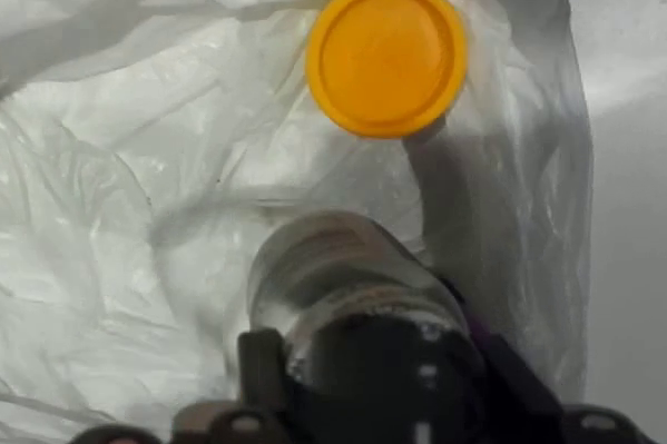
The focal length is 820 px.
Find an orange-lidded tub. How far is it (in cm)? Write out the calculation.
Position in the image: (386, 56)
Opposite edges: (305, 57), (467, 57)
Apparent span = 467 − 305 = 162 px
Real span ≈ 5.1 cm
Depth = focal length × real span / apparent span = 820 × 5.1 / 162 = 25.8 cm
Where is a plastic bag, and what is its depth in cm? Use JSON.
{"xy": [68, 203], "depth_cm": 34.0}
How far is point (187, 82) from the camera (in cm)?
31.9
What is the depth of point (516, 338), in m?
0.320
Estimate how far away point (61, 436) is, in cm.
37.2
